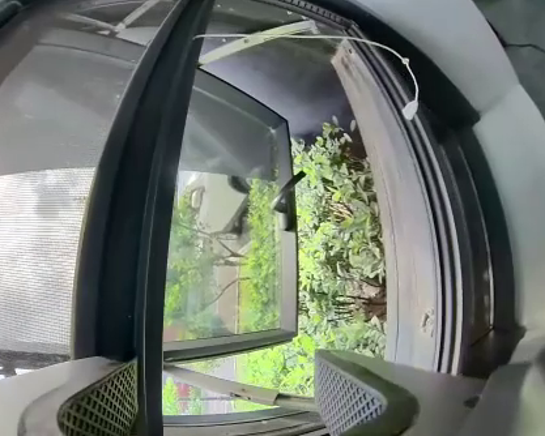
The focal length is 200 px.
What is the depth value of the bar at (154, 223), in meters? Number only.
0.102
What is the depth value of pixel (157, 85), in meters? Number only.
0.129
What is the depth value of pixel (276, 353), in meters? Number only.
0.641
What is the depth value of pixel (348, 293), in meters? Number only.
0.489
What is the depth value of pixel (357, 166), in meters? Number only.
0.557
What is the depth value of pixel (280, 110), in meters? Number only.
0.709
